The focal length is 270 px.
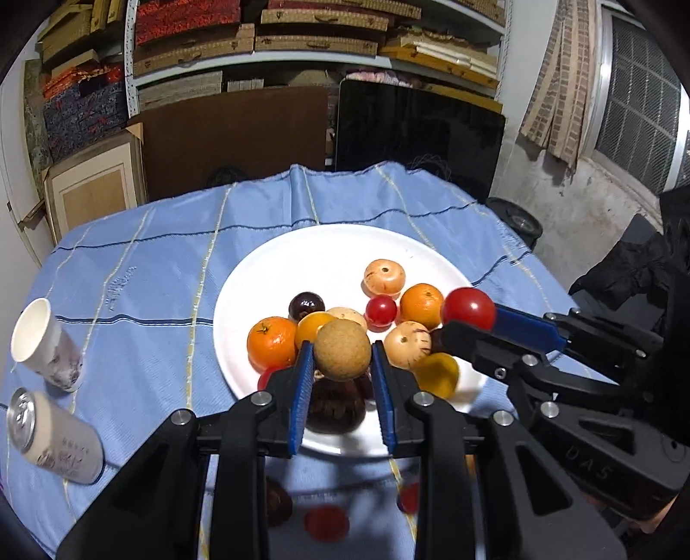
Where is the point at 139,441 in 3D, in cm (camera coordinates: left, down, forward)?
(17.3, 13.6, 14.7)

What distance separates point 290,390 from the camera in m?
0.087

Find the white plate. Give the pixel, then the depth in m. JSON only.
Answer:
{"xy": [328, 254], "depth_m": 0.313}

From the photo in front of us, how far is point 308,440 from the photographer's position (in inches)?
5.87

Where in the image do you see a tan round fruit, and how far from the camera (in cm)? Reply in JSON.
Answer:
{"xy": [342, 349], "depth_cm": 11.1}

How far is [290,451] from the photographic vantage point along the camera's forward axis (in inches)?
2.52

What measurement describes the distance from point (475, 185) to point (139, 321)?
64.93 inches

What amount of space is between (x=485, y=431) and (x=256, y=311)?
22.5 cm

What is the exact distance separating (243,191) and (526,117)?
152.8 centimetres

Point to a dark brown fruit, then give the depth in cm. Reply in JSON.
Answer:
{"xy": [278, 502], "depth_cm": 12.7}

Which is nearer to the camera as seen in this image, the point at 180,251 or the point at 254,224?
the point at 180,251

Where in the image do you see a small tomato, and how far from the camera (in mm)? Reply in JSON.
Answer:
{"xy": [381, 310], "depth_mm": 238}

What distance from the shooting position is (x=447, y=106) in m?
0.999

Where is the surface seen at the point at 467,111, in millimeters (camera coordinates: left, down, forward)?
(-646, -883, 1031)

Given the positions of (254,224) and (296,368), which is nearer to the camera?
(296,368)

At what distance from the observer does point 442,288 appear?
0.947ft

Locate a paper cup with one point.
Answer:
(41, 340)

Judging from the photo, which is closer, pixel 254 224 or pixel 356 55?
pixel 254 224

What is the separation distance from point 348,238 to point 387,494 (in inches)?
10.82

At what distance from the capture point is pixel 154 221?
367 millimetres

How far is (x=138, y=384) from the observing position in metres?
0.184

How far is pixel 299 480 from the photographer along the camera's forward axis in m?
0.155

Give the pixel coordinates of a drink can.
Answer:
(52,440)
